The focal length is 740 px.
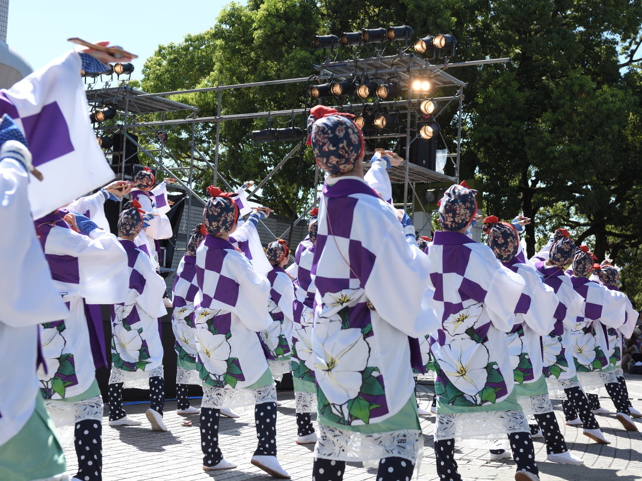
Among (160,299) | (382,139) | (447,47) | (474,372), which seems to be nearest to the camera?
(474,372)

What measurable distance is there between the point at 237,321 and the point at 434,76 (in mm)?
9169

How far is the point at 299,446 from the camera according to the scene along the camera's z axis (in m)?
6.87

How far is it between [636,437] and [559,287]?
6.61 feet

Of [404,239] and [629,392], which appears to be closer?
[404,239]

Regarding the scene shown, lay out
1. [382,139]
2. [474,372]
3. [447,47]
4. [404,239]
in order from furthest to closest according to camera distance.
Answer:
[382,139] → [447,47] → [474,372] → [404,239]

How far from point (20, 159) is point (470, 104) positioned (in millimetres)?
19264

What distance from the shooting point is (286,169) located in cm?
2139

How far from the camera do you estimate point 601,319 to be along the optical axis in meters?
8.23

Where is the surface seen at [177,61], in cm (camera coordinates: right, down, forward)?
(-537, -668, 2751)

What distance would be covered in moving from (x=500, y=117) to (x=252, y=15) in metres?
8.22

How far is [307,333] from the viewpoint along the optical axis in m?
7.42

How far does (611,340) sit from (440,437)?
449cm

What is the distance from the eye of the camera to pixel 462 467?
6087 mm

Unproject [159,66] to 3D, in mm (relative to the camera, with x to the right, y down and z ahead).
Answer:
(-6274, -6776, 28649)

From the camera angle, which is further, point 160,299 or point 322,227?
point 160,299

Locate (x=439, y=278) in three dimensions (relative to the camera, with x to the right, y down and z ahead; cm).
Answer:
(81, 26, 509)

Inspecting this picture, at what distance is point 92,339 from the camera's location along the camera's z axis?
4893 mm

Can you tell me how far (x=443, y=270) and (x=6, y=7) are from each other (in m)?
9.11

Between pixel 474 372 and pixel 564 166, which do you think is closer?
pixel 474 372

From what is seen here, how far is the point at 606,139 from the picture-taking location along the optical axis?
1881cm

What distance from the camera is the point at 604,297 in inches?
325

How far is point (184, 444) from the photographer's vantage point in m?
6.71
